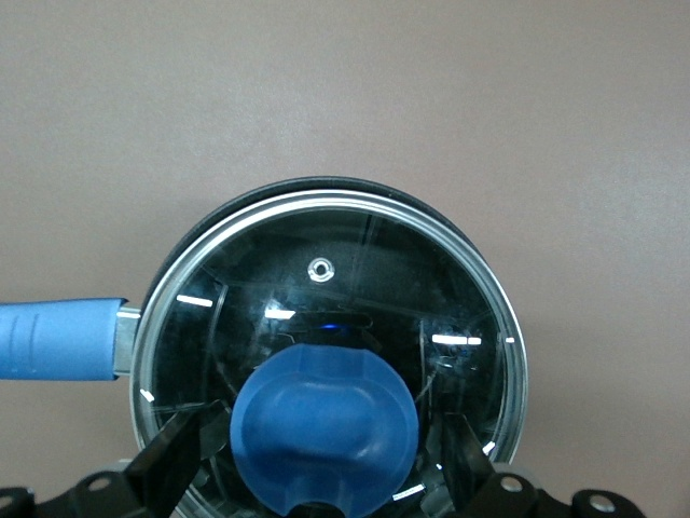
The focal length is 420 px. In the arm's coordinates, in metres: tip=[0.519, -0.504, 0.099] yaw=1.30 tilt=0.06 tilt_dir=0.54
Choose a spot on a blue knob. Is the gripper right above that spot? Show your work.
Blue knob: pixel (323, 422)
Where the gripper would land: (322, 421)
Offset right in the image ≈ 0.002 m
Offset up in the image ≈ 0.017 m
Image right, in the arm's axes = (cos(yaw), sin(yaw)) = (cos(1.30), sin(1.30)) = (0.267, 0.964)
Image up, in the arm's axes = (-sin(yaw), cos(yaw)) = (-0.964, 0.267)
Move = offset right · image right + offset up · image up = 0.002 · (0.267, 0.964) + 0.017 · (-0.964, 0.267) = (-0.016, 0.006) m
Target = tip + move = (0.519, -0.504) + (-0.016, 0.006) = (0.503, -0.498) m
Distance to move = √((-0.016)² + 0.006²) = 0.017 m
Lined up (within 0.02 m)? 0.017 < 0.02, so yes
